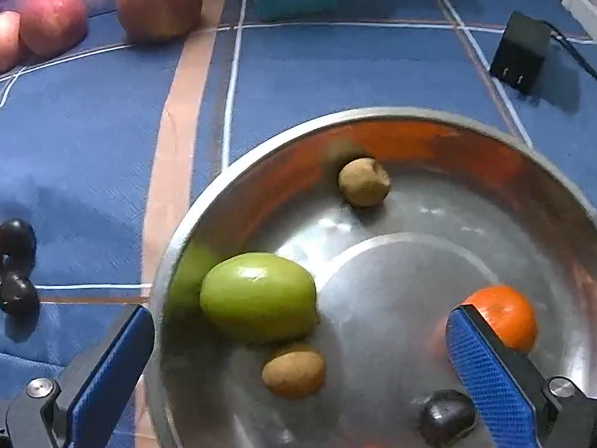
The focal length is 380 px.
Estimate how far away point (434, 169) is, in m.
0.21
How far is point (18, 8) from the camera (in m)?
0.32
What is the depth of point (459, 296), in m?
0.18
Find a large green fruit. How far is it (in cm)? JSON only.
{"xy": [259, 296], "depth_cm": 15.1}
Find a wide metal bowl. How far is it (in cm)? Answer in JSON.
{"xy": [476, 211], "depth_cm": 20.2}
